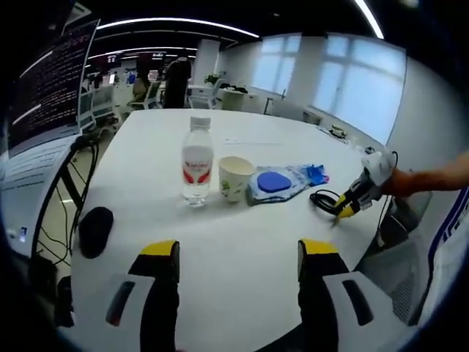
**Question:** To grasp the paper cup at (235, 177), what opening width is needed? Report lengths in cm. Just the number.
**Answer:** 5.8

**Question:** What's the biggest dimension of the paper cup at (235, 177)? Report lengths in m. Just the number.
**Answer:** 0.086

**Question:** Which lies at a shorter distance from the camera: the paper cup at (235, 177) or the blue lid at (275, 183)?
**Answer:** paper cup

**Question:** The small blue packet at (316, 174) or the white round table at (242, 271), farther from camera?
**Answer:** small blue packet

